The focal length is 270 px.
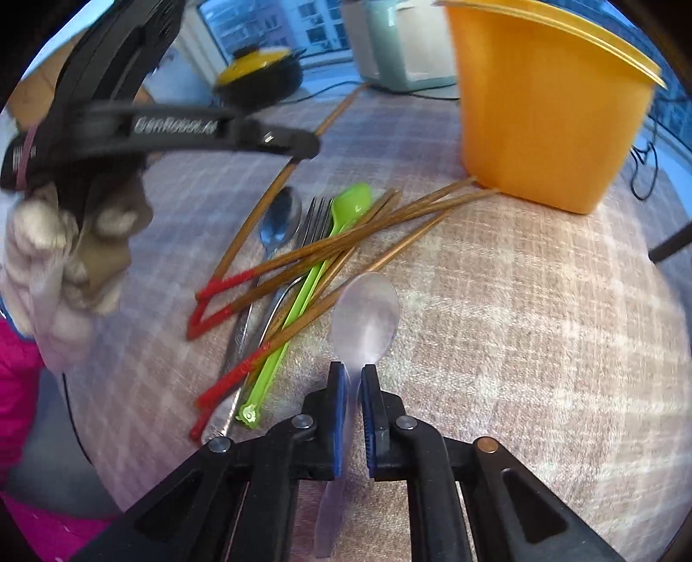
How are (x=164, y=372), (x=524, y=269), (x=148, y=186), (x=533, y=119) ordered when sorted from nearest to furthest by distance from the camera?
(x=533, y=119), (x=524, y=269), (x=164, y=372), (x=148, y=186)

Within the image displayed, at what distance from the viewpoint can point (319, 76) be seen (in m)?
0.366

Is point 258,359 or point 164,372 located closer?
point 258,359

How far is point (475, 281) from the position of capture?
139 mm

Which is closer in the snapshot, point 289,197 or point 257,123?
point 257,123

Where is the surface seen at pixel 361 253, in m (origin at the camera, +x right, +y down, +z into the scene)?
(0.008, -0.029, 0.165)

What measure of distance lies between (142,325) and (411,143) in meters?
0.296

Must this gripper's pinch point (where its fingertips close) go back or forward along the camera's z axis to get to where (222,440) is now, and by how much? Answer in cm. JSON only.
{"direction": "back", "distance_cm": 6.3}

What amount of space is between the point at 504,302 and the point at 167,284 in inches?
10.43

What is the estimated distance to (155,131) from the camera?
57 mm

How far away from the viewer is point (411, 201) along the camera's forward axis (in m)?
0.174

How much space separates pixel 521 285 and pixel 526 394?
6.2 cm

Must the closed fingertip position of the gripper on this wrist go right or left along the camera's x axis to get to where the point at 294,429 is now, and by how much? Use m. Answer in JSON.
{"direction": "left", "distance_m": 0.017}

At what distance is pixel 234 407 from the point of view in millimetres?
132

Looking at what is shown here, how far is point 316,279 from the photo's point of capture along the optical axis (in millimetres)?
157

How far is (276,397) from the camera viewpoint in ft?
0.452

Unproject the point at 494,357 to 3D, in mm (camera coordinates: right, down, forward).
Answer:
(75, 29, 119)

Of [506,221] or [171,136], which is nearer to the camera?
[171,136]

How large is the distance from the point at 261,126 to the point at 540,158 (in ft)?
0.528

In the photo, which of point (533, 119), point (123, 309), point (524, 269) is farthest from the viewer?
point (123, 309)

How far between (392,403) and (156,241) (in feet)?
0.984

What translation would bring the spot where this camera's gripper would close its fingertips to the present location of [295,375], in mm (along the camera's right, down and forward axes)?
(-31, 5, 12)

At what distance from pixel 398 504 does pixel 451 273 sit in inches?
5.03

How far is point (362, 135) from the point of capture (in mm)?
225

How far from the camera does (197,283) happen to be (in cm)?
19.3

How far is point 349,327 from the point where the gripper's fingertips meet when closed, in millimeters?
24

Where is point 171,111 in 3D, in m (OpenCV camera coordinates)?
(-0.058, -0.063, 0.056)
